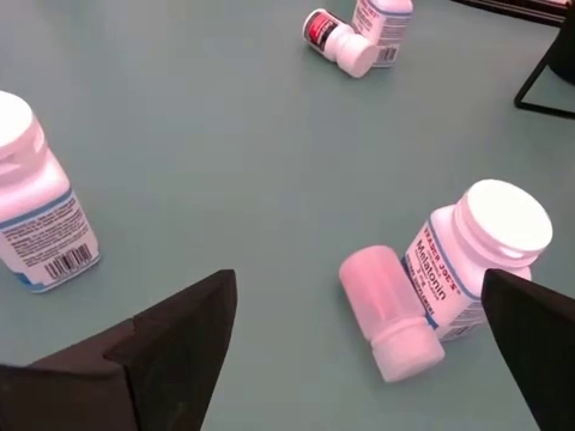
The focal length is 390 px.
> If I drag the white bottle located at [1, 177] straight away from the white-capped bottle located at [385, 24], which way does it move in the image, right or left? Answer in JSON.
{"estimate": "left"}
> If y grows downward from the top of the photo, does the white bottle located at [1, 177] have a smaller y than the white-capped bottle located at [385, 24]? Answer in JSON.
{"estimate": "no"}
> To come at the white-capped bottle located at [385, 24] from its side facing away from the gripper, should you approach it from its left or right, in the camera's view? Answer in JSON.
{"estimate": "right"}
